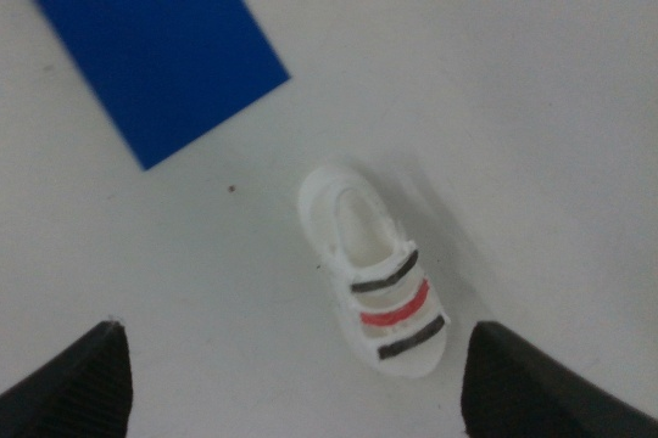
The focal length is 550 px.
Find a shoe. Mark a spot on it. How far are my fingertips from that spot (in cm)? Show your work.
Where the fingertips would meet: pixel (294, 370), depth ≈ 11.9 cm
Shoe: pixel (377, 270), depth ≈ 28.3 cm
Ahead = object depth - fingertip depth = 28.3 - 11.9 = 16.4 cm
Right of the fingertips ≈ 5.3 cm
Down from the fingertips ≈ -0.7 cm
Straight-line distance = √(ahead² + right² + down²) = √(16.4² + 5.3² + (-0.7)²) = 17.2 cm
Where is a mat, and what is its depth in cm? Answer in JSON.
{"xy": [165, 66], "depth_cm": 32.0}
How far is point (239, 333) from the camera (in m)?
0.316
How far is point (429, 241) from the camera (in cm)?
32.6
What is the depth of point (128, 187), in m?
0.316
